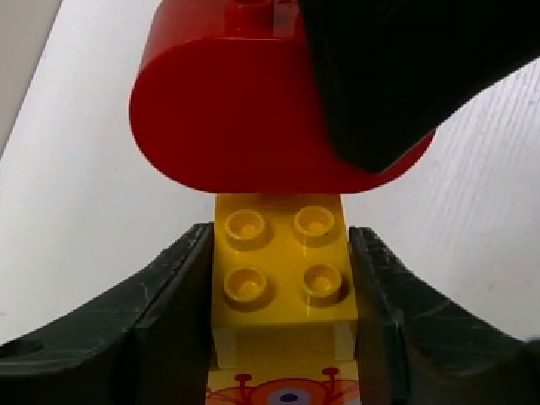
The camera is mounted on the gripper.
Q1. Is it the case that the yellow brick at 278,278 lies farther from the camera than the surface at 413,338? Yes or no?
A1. yes

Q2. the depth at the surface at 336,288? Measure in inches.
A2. Approximately 4.8in.

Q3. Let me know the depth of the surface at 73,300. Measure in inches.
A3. The camera is 18.5in from the surface at 73,300.

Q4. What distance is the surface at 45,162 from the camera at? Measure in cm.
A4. Depth: 50.3cm.

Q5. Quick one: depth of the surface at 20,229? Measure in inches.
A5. Roughly 19.9in from the viewpoint.

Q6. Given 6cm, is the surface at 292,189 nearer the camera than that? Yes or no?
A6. no

